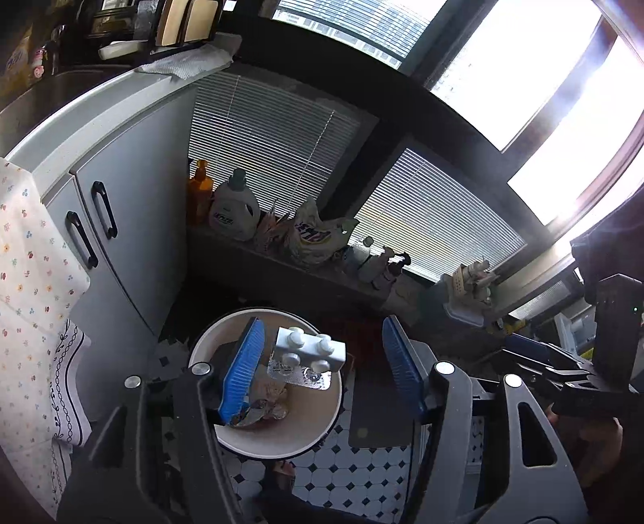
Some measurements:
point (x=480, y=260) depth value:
892 mm
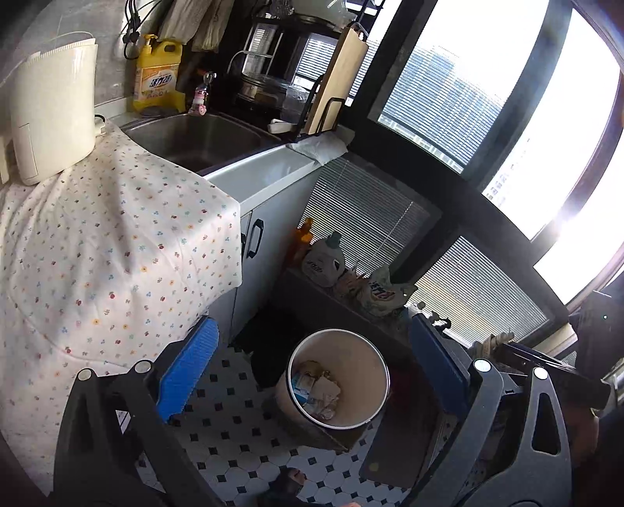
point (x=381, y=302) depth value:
896 mm
